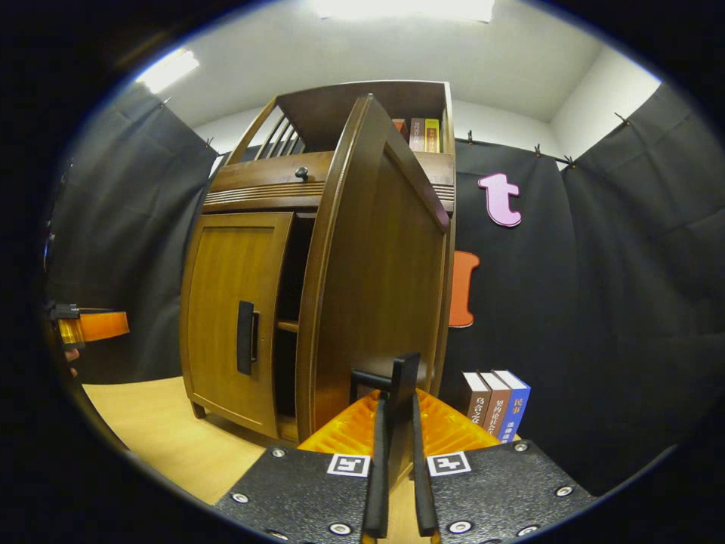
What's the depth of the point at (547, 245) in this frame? The point at (547, 245) sits about 762 mm away.
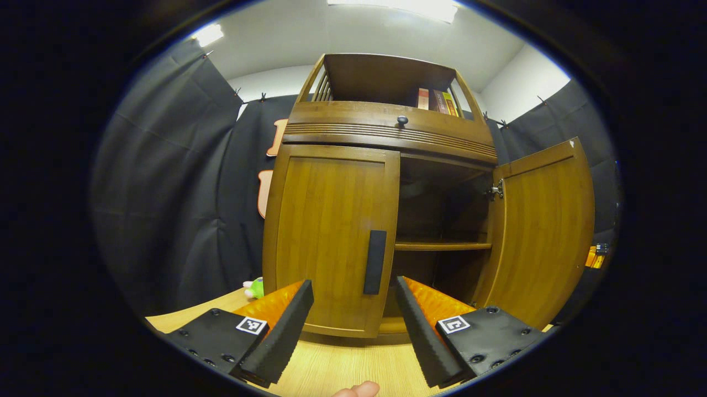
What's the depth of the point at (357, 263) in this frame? The point at (357, 263) sits about 310 mm away.
